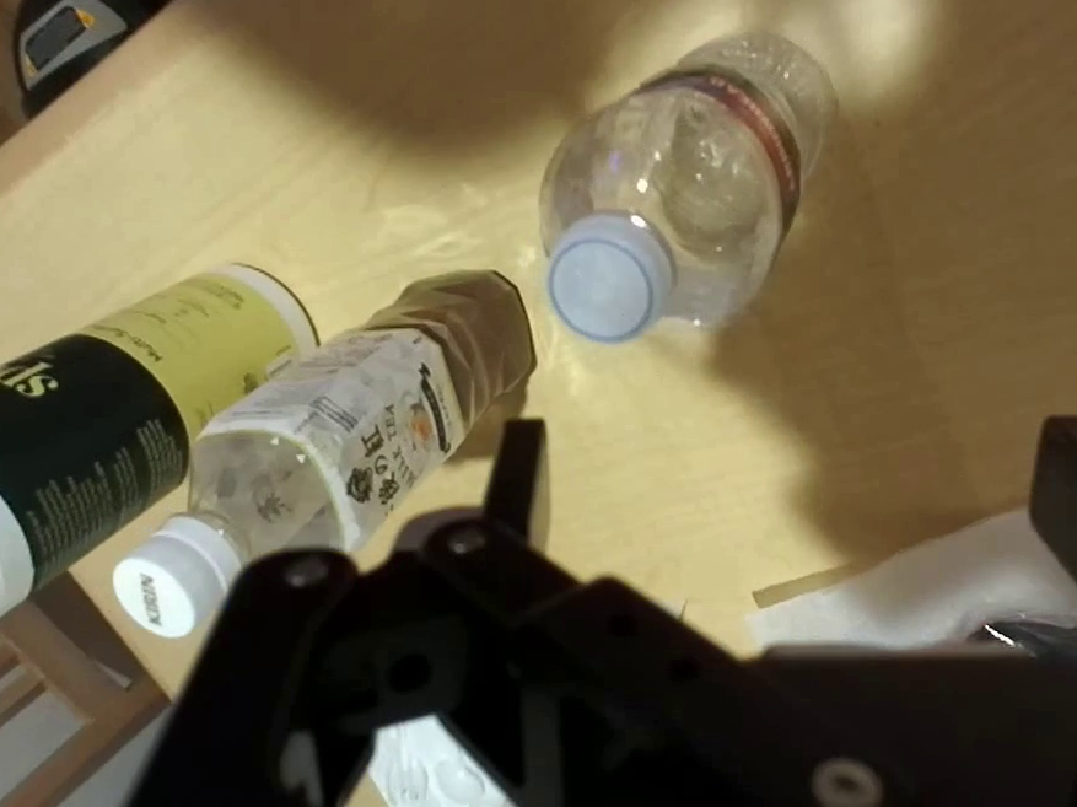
How far should the jaws open to grab the white cap located at (609,270)? I need it in inches. Don't use digits. one inch
Report the depth value at the white cap located at (609,270). I need it in inches. Don't use digits. eight inches
